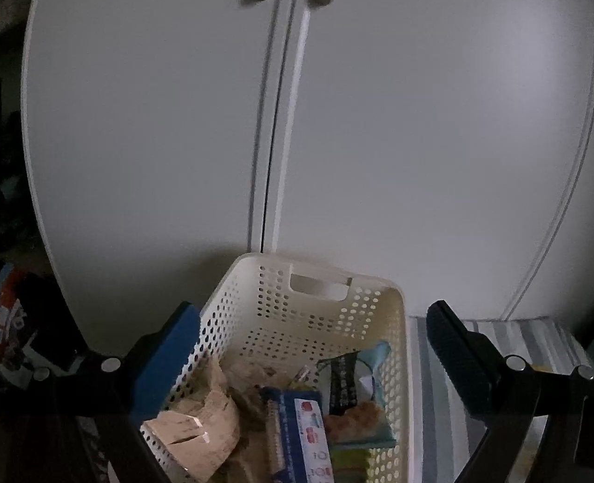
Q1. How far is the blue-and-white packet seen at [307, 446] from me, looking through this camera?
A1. About 176mm.

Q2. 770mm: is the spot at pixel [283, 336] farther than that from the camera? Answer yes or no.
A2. No.

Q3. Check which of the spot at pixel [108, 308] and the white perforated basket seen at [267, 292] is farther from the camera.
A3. The spot at pixel [108, 308].

